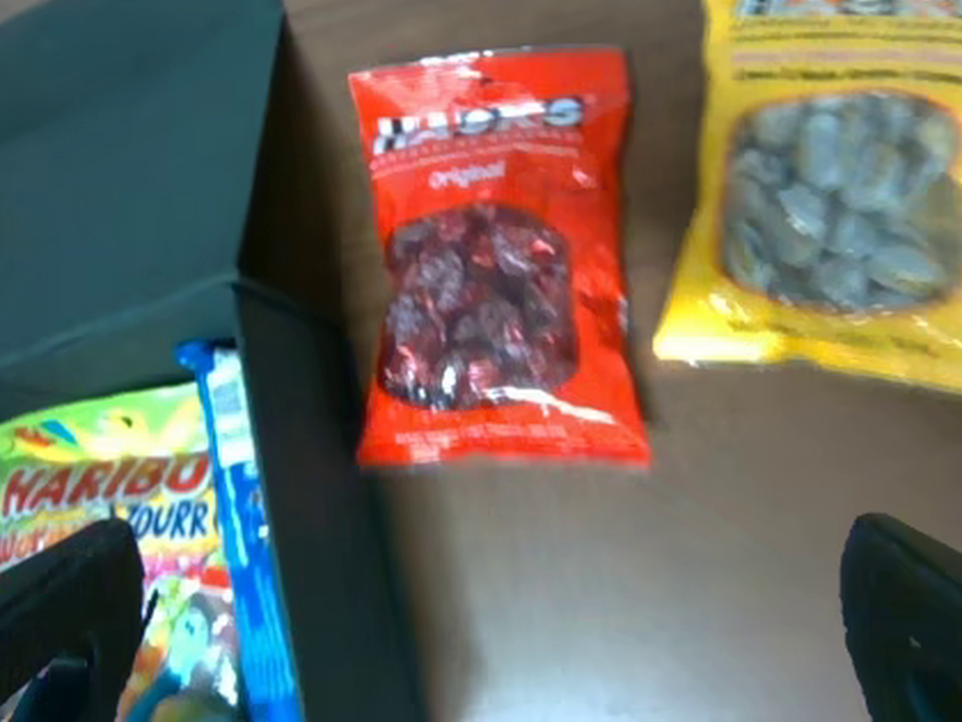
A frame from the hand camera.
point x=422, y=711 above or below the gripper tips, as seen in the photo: below
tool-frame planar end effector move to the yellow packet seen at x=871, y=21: right by 0.138 m, up by 0.054 m
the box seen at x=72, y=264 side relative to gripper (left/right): left
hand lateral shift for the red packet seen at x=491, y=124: right by 0.003 m
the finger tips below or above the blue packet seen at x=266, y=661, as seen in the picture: above
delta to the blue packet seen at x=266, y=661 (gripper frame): left by 0.075 m, down by 0.148 m, forward by 0.110 m
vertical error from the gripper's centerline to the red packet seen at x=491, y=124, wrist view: up by 0.013 m
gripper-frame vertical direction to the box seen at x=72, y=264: down
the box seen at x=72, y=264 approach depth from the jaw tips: 0.201 m
